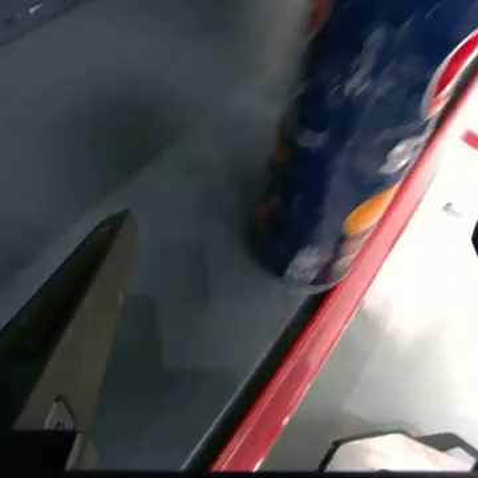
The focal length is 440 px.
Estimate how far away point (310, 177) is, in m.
0.181
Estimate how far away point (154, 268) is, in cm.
24.6
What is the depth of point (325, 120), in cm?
15.6
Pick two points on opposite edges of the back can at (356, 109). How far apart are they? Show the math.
Real size ≈ 5.4 cm
Edge pixels: (302, 74), (421, 152)
Size in pixels = √((421 - 302)² + (152 - 74)²) = 142 px
